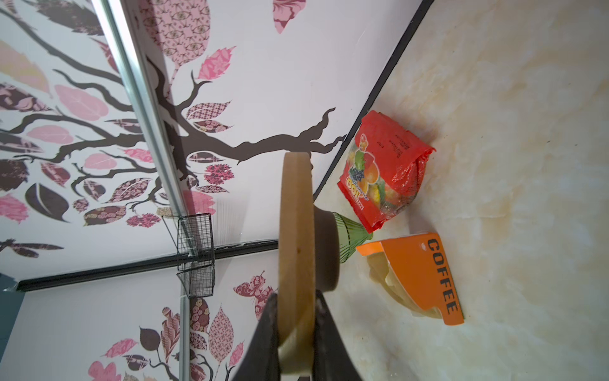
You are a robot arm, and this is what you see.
Operator: Would a robot that picked up the red candy bag at column 388, row 155 and carried it to the wooden disc at column 297, row 265 need to move it farther from the camera or closer to the camera?
Robot: Closer
Operator: To place the red candy bag at column 388, row 155 at the wooden disc at column 297, row 265, would a person move it down or up in the picture?
Robot: Down
Operator: Does the red candy bag at column 388, row 155 measure under 300 mm across?
Robot: Yes
